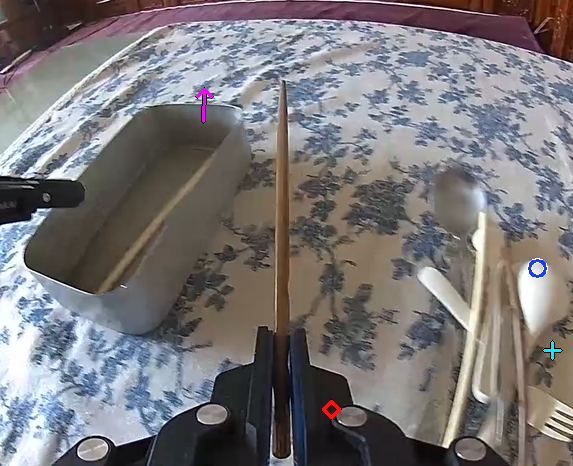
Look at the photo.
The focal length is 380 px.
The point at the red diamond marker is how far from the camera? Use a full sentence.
The point at the red diamond marker sits 3.3 in from the camera.
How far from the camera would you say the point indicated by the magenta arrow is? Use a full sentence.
In camera coordinates, the point indicated by the magenta arrow has a depth of 18.9 in.
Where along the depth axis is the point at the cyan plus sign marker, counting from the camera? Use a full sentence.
Seen from the camera, the point at the cyan plus sign marker lies at a depth of 8.0 in.
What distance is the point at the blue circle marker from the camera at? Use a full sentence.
Looking through the camera, the point at the blue circle marker is about 8.8 in away.
